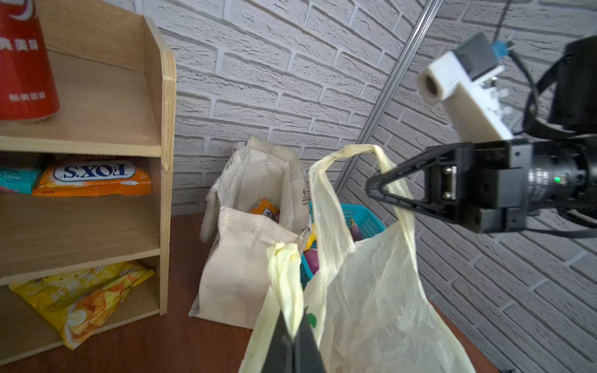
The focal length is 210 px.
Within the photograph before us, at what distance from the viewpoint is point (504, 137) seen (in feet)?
0.54

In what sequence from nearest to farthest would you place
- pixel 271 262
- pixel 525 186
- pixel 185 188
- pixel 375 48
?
1. pixel 271 262
2. pixel 525 186
3. pixel 185 188
4. pixel 375 48

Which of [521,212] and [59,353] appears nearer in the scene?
[521,212]

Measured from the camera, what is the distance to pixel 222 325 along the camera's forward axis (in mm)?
408

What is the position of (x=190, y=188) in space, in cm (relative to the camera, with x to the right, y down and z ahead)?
(-28.8, -1.6, 58.7)

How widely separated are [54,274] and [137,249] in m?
0.08

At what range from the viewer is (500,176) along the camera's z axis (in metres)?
0.15

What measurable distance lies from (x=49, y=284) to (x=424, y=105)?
0.98 meters

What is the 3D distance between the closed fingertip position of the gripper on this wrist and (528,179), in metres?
0.19

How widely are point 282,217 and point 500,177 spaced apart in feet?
1.05

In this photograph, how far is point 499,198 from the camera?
0.493 ft

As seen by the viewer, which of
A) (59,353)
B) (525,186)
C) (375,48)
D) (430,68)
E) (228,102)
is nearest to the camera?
(525,186)

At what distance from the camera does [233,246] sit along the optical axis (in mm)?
329

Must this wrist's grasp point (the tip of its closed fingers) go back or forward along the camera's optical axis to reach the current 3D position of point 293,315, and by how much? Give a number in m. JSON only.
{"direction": "back", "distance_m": 0.017}

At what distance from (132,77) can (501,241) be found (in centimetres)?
89.6

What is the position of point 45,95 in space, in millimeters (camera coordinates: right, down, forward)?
(-206, -78, 174)

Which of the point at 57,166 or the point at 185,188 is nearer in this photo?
the point at 57,166

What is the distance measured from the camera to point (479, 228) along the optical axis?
0.521ft

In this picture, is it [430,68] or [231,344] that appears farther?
[231,344]

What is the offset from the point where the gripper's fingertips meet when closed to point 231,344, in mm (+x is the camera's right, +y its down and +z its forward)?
(-114, 210, 295)

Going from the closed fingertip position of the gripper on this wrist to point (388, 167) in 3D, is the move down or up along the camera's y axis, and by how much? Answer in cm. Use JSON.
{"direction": "up", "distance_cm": 7.5}

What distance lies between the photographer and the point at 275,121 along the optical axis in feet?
2.00

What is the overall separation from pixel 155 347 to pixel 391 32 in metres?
0.92

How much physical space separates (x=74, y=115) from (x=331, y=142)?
0.70 meters

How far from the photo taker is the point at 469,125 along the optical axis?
184 mm

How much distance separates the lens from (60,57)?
29.7cm

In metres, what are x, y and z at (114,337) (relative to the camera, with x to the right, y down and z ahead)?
(-0.292, 0.218, 0.340)
